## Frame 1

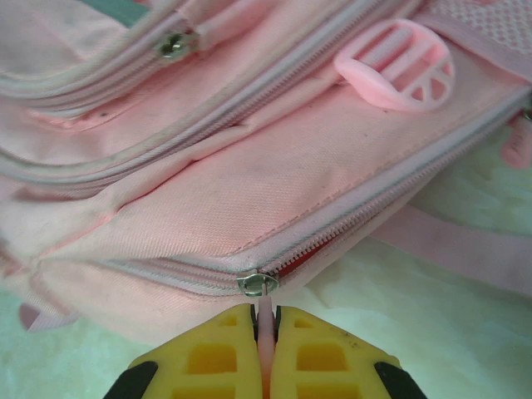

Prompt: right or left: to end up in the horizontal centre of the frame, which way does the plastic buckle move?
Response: Left

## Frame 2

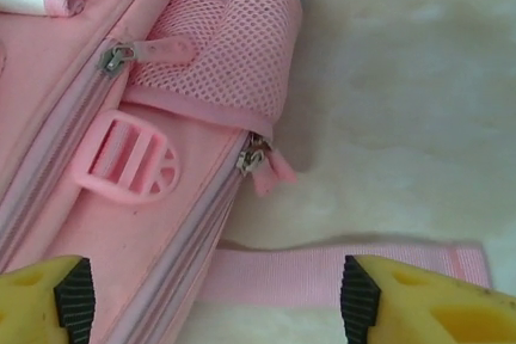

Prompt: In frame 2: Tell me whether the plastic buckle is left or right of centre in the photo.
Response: Left

